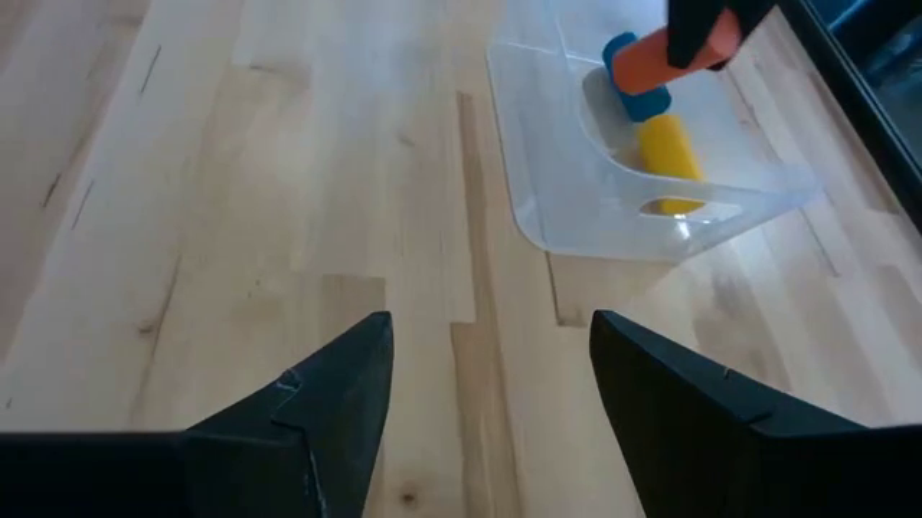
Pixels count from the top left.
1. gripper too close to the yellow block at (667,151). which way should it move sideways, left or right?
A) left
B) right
A
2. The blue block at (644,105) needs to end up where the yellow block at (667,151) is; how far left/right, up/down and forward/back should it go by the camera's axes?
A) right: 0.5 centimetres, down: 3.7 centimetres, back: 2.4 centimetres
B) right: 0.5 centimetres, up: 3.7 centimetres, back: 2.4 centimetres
A
